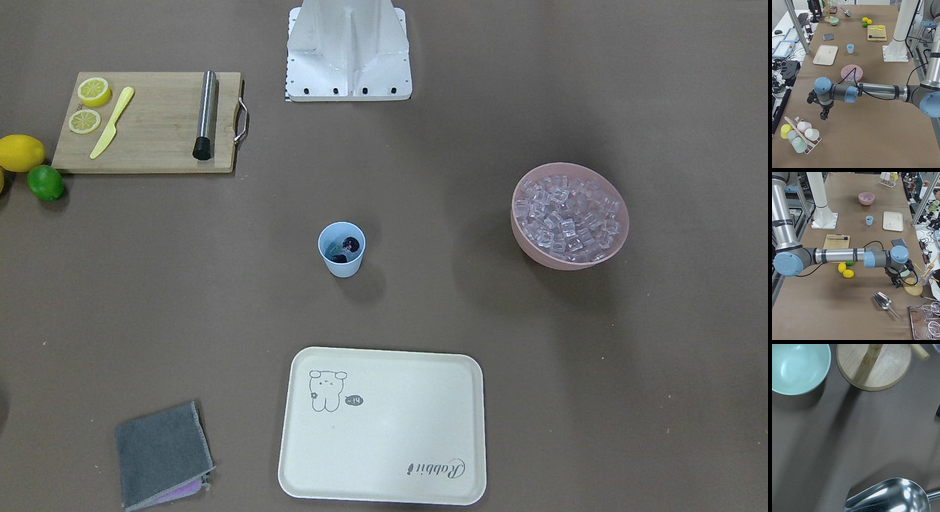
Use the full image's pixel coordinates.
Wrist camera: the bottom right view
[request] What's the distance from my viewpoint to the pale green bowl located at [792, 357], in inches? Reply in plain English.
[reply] The pale green bowl located at [792, 357] is at a depth of 15.0in.
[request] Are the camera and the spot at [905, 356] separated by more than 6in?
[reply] Yep
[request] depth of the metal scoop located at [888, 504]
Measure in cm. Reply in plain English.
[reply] Measured from the camera, the metal scoop located at [888, 504] is 36.3cm away.
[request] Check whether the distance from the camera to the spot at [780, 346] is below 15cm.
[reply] Nope
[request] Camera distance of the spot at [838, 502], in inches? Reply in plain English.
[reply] Relative to the camera, the spot at [838, 502] sits at a depth of 14.8in.
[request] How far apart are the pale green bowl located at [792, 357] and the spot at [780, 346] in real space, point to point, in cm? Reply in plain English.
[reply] The 3D distance between the pale green bowl located at [792, 357] and the spot at [780, 346] comes to 3.0cm.
